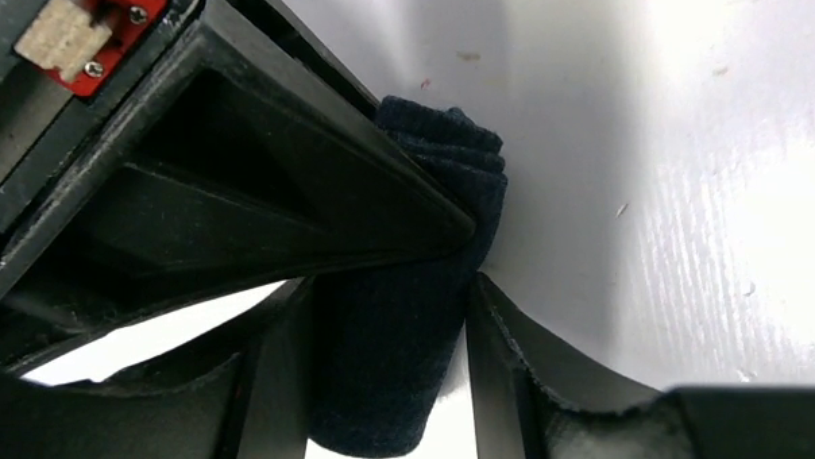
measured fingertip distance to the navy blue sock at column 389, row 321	2.2 centimetres.
